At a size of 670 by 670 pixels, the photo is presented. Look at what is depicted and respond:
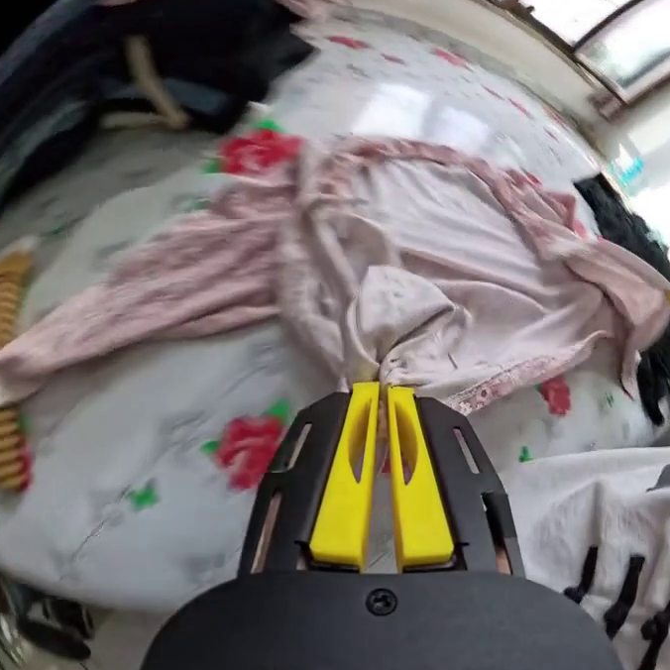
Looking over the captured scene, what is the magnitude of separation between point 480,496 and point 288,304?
27.3 centimetres

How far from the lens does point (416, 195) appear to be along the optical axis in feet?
1.340

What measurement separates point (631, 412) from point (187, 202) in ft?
3.117

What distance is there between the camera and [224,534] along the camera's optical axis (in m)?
0.219

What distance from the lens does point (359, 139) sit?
16.17 inches

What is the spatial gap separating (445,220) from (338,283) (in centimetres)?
22.9

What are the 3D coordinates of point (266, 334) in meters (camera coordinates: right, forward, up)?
(-0.074, 0.300, 0.002)

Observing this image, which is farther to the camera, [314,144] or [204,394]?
[314,144]

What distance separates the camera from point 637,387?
41.9 centimetres

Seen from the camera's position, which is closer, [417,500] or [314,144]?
[417,500]

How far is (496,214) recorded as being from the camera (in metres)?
0.441

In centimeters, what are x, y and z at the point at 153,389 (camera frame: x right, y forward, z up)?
(-19.3, 26.1, -4.7)

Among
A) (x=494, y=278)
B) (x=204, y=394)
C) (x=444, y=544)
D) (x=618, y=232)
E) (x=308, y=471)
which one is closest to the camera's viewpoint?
(x=444, y=544)

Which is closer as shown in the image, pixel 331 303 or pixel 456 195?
pixel 331 303

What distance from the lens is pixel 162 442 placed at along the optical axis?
0.804 ft

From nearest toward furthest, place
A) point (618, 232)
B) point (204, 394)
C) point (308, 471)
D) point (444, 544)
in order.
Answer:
point (444, 544) < point (308, 471) < point (204, 394) < point (618, 232)

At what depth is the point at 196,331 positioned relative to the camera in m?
0.288

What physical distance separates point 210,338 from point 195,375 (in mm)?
41

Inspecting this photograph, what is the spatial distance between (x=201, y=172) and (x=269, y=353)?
0.966ft

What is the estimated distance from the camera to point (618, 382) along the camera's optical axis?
0.404 meters

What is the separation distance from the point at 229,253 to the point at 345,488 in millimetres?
317

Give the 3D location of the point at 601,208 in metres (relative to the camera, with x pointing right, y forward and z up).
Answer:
(0.890, 0.647, 0.513)

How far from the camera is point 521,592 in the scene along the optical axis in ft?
0.102
